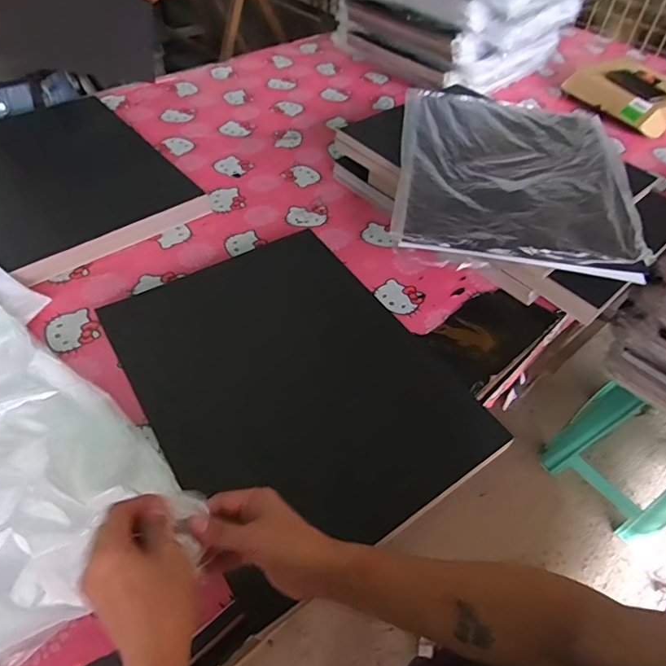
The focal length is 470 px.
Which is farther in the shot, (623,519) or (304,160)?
(623,519)

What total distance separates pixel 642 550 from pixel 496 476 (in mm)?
493

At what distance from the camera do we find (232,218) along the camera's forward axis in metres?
0.952

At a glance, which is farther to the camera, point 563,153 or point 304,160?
point 304,160

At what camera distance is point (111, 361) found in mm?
723

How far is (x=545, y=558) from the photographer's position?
143.9 cm

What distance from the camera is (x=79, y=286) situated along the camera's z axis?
82.3 cm

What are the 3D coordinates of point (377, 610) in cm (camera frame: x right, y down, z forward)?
(3.7, 23.0, 39.8)

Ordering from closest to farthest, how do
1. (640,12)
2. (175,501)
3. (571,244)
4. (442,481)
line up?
(175,501), (442,481), (571,244), (640,12)

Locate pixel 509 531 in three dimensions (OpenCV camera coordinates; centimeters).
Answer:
(55.6, 62.2, 147.8)

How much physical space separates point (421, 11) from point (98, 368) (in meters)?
1.196

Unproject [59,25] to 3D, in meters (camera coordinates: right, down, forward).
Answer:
(-0.767, -0.867, 1.360)

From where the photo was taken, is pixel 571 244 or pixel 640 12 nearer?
pixel 571 244

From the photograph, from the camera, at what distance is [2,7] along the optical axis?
52.49 inches

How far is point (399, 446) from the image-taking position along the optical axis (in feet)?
1.950

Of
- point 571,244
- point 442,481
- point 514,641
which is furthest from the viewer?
point 571,244

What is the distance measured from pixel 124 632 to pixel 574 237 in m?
0.777

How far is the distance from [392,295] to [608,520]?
1.264m

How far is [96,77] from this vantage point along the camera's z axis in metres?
1.435

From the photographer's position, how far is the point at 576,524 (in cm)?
152.2

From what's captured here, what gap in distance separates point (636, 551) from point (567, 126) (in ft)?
4.312

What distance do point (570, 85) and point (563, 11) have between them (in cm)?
29.9

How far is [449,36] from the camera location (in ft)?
3.957
